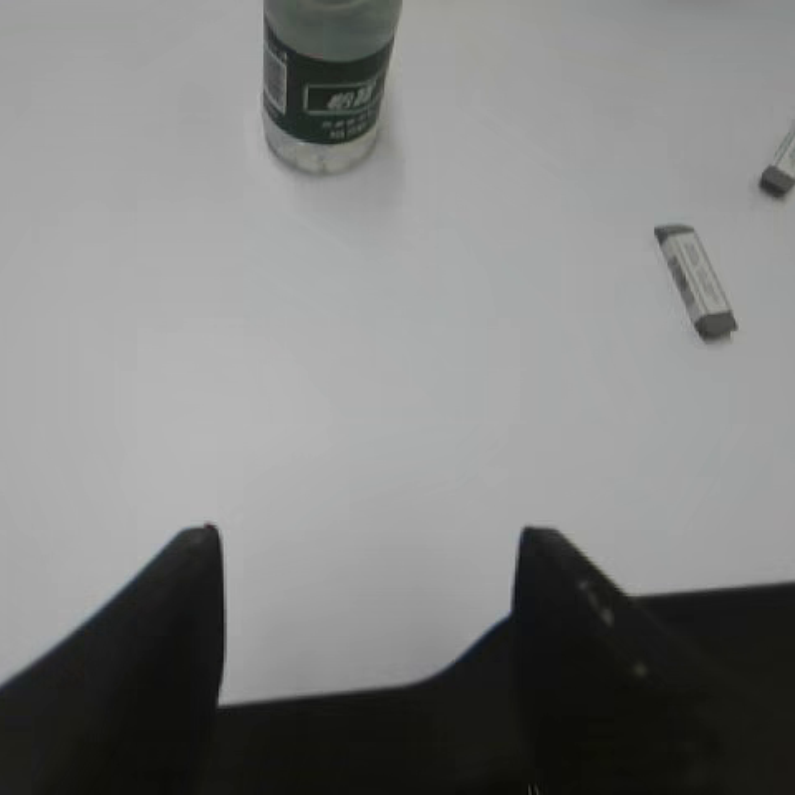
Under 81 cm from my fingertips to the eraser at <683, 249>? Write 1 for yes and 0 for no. 1
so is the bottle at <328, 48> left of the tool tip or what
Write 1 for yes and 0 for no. 1
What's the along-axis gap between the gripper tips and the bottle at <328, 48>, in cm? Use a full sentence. The fingertips would come level with the bottle at <328, 48> after a forward move of 26.3 cm.
